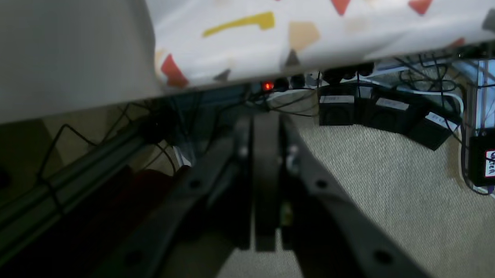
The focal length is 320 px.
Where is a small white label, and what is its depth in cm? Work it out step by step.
Position in the image: (385, 102)
Edge pixels: (377, 101), (408, 107)
Size in the image = √((408 − 377)² + (107 − 101)²) = 32 px
True size ≈ 7.8 cm
Distance from the camera = focal length × true size ÷ size in the image = 320 × 7.8 ÷ 32 = 78.0 cm
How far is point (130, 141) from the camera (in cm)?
70.2
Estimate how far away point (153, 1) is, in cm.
13.0
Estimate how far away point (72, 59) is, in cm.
15.8
